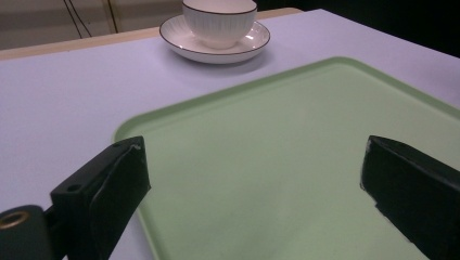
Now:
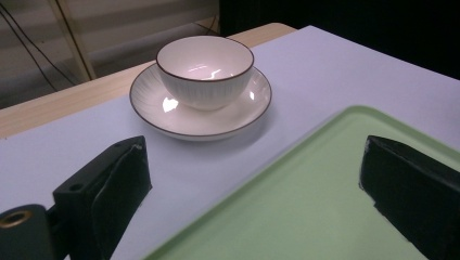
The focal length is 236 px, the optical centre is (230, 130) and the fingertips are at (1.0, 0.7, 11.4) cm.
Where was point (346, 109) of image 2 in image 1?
[331, 58]
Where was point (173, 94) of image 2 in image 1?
[191, 27]
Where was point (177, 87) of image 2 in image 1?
[195, 19]
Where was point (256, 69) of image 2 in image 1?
[259, 24]
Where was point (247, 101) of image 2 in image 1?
[248, 42]
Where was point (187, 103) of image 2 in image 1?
[202, 37]
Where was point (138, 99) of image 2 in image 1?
[166, 34]
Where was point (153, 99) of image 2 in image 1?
[176, 38]
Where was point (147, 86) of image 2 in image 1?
[173, 29]
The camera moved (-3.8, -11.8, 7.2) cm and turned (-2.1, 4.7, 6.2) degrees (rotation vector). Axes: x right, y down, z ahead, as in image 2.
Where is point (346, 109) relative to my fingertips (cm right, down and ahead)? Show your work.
Same point in image 1: (331, 58)
Lens distortion: small
Without the rotation = (331, 58) rotated by (2.1, -4.7, -6.2) degrees = (301, 41)
Shift in y = 41 - 109 = -68 px
Pixels from centre = 41 - 130 = -89 px
Depth = (focal length · move down - pixels from centre · move ahead) / shift = (236 · (-11.8) - (-89) · 7.2) / (-68) = (-2784.8 - (-640.8)) / (-68) = -2144 / (-68) = 31.5 cm
Right of the camera ≈ 15.6 cm
Down from the camera ≈ -2.7 cm
From the fingertips = (right, down, depth) - fingertips = (15.6, -2.7, 31.5) - (1.0, 0.7, 11.4) = (14.6, -3.4, 20.1) cm
Would the fingertips close on that exact spot? no
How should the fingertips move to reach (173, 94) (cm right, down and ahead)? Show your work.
Same point in image 1: (191, 27)
Lens distortion: small
Without the rotation = (191, 27) rotated by (2.1, -4.7, -6.2) degrees = (158, 21)
Shift in y = 21 - 94 = -73 px
Pixels from centre = 21 - 130 = -109 px
Depth = (focal length · move down - pixels from centre · move ahead) / shift = (236 · (-11.8) - (-109) · 7.2) / (-73) = (-2784.8 - (-784.8)) / (-73) = -2000 / (-73) = 27.4 cm
Right of the camera = (x - centre x) · depth / focal length = (173 - 230) · 27.4 / 236 = -6.6 cm
Down from the camera = (y - centre y) · depth / focal length = (94 - 130) · 27.4 / 236 = -4.2 cm
From the fingertips = (right, down, depth) - fingertips = (-6.6, -4.2, 27.4) - (1.0, 0.7, 11.4) = (-7.6, -4.9, 16.0) cm
Would the fingertips close on that exact spot? no
